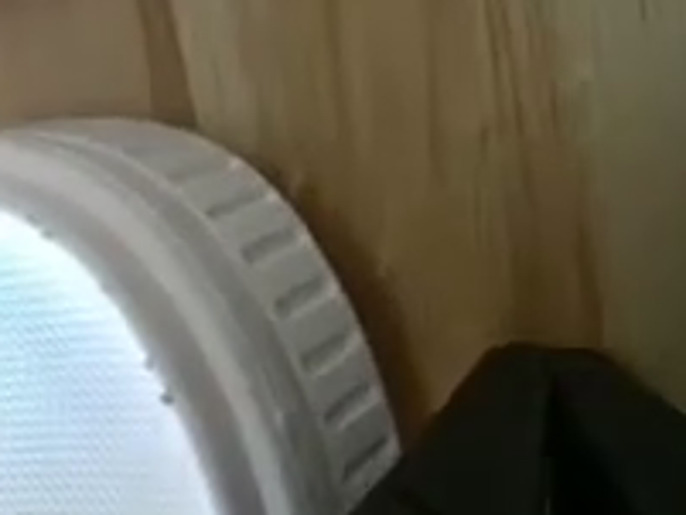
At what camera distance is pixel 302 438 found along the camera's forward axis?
103 mm

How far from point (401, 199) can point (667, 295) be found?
0.094 ft

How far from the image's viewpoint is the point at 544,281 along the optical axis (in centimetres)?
10.7

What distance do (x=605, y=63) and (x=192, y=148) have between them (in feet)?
0.145

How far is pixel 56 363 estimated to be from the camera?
4.21 inches

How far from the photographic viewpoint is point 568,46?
0.100 meters

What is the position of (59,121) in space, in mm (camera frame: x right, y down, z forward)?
(-31, -16, 128)

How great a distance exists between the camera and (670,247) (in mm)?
99

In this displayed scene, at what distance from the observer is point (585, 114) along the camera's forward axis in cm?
10.1

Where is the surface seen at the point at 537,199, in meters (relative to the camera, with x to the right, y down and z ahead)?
(0.019, -0.006, 0.105)

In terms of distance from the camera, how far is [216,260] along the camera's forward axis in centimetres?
10.6

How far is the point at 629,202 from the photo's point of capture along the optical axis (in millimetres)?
100

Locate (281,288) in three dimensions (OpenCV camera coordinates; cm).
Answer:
(-0.5, 0.3, 10.7)

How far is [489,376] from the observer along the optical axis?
95mm

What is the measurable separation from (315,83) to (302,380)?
0.031 metres
